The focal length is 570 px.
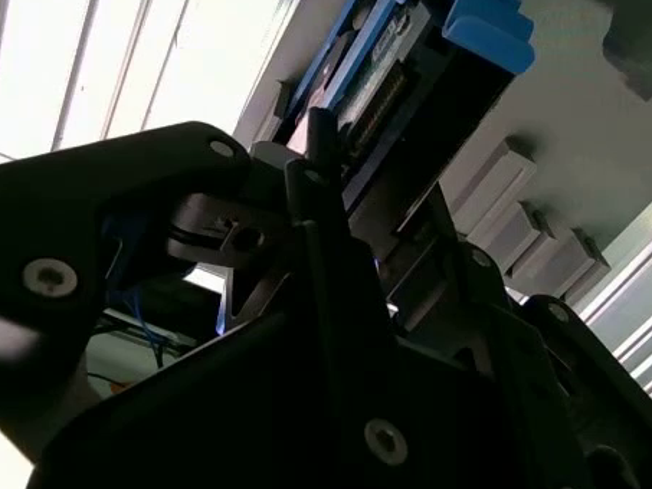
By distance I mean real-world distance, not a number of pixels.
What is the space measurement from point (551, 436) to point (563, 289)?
240 mm

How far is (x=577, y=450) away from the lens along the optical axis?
81mm

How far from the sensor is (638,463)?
9.7 cm

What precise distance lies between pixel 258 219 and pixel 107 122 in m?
0.204

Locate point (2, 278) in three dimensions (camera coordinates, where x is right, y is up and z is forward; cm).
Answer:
(-3.8, -0.4, 6.6)

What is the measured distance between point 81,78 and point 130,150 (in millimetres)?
203

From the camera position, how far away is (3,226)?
72 millimetres

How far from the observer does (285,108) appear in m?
0.254

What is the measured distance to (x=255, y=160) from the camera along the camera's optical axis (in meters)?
0.122

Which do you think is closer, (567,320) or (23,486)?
(23,486)

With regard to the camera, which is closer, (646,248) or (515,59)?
(515,59)

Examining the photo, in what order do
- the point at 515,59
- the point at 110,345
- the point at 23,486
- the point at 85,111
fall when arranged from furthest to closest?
the point at 110,345 → the point at 85,111 → the point at 515,59 → the point at 23,486

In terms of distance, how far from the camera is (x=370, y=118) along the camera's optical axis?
0.133 metres

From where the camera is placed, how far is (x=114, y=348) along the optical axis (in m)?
1.330

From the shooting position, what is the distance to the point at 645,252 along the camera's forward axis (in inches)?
12.64

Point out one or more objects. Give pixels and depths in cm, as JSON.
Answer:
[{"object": "blue-framed disk", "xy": [433, 66], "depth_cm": 12.4}]

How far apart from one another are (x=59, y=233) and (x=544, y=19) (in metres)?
0.231

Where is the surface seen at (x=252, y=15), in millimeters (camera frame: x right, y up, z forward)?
(-33, 104, 251)
